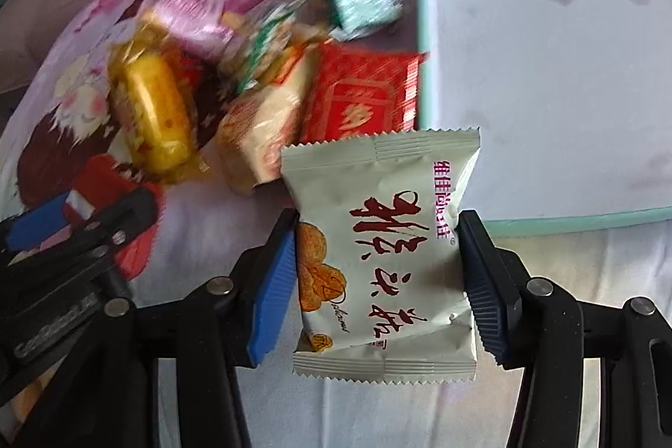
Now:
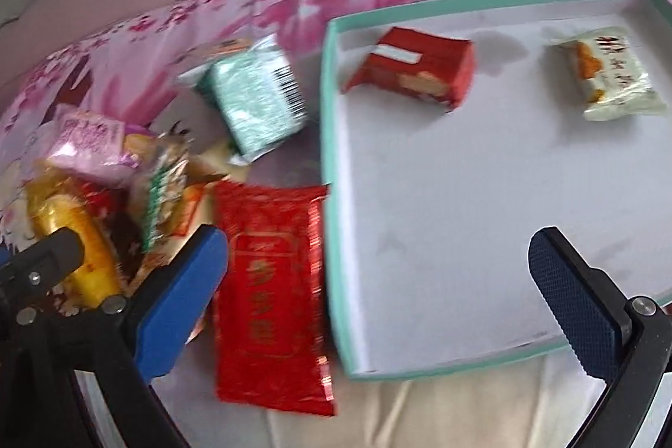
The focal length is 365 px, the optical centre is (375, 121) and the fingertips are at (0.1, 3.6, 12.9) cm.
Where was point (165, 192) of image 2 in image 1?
[270, 43]
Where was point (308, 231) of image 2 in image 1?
[405, 84]
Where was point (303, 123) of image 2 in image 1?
[400, 13]
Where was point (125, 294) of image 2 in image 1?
[196, 157]
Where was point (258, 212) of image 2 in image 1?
[359, 64]
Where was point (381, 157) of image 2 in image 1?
[467, 50]
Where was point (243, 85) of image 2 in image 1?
out of view
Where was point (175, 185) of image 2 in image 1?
[280, 39]
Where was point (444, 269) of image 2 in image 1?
[521, 144]
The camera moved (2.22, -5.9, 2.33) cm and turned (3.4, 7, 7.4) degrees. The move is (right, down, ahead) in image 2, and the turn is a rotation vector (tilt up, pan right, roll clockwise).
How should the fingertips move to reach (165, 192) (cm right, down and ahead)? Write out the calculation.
Match in image 1: (270, 43)
Lens distortion: too large to triangulate
Estimated depth ≈ 16.3 cm
Right of the camera ≈ -10.8 cm
Down from the camera ≈ 3.7 cm
From the fingertips = (right, down, depth) − fingertips = (-10.8, 3.7, 16.3) − (0.1, 3.6, 12.9) = (-10.9, 0.1, 3.4) cm
Between the fingers? no
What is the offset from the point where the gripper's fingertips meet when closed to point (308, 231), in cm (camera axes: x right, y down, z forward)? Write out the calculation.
Match in image 1: (405, 84)
Lens distortion: small
With the camera's turn undone = (405, 84) rotated by (-3.4, -7, -7.4) degrees = (357, 105)
Parallax in y = 105 − 231 = -126 px
Pixels from centre = 105 − 121 = -16 px
Depth = (focal length × move down − pixels from centre × move ahead) / parallax = (365 × (-5.9) − (-16) × 2.33) / (-126) = (-2153.5 − (-37.28)) / (-126) = -2116.22 / (-126) = 16.8 cm
Right of the camera ≈ -3.2 cm
Down from the camera ≈ 5.3 cm
From the fingertips = (right, down, depth) − fingertips = (-3.2, 5.3, 16.8) − (0.1, 3.6, 12.9) = (-3.3, 1.7, 3.9) cm
Between the fingers? no
